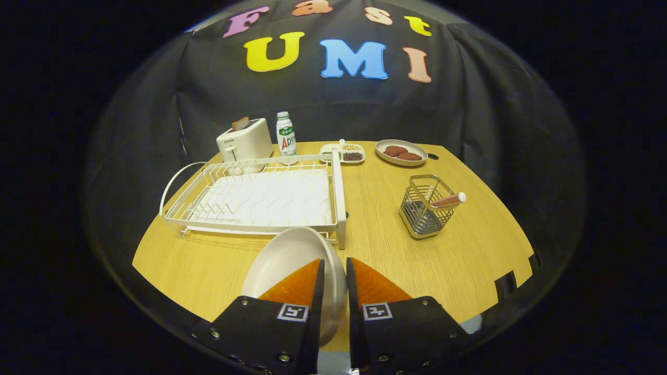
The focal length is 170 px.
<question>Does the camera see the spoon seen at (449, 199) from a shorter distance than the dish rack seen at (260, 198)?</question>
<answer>Yes.</answer>
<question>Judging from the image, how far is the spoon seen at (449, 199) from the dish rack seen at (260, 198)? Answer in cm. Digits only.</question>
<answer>39.4</answer>
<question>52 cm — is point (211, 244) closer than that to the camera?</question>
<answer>Yes.</answer>
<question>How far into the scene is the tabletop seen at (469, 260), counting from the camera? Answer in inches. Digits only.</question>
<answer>8.9</answer>
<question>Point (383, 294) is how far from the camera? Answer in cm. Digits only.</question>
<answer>8.5</answer>
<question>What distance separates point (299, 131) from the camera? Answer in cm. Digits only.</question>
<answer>83.5</answer>
